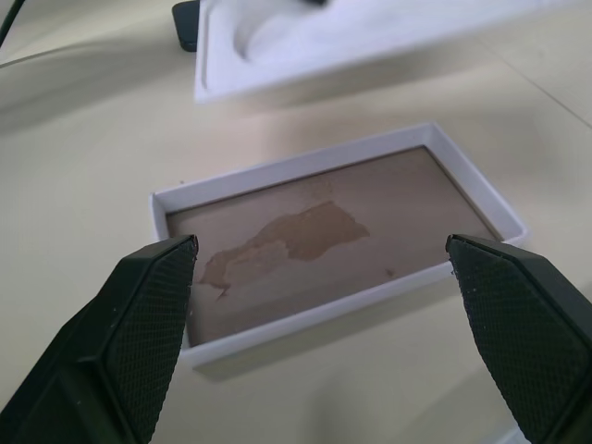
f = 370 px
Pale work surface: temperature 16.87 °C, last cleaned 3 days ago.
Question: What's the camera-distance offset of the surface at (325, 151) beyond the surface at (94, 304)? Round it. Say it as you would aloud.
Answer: Seventeen centimetres

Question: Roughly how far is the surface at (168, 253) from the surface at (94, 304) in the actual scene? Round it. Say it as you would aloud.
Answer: Two centimetres

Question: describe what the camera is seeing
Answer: A shallow white-rimmed tray with a stained brownish base sits on a pale surface between two dark gripper fingers, with a blurry white panel-like piece above it.

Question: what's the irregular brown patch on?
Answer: The bottom of the white-rimmed tray.

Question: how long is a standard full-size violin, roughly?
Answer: A full-size violin is about 60 cm long.

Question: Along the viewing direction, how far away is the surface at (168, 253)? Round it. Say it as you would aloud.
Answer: Eight centimetres

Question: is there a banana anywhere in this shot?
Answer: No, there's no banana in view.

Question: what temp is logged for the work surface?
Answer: The work surface is logged at 16.87 °C.

